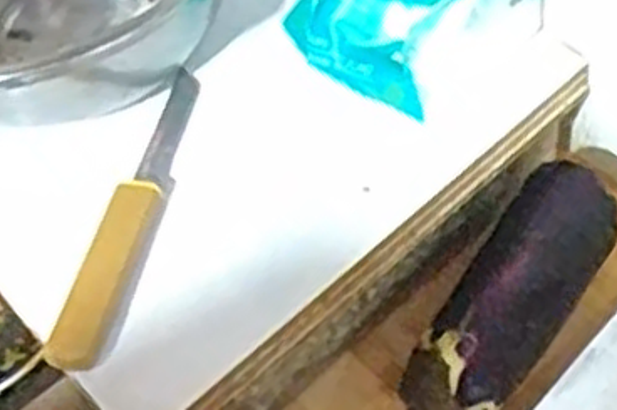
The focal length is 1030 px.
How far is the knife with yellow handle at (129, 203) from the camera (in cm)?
51.2
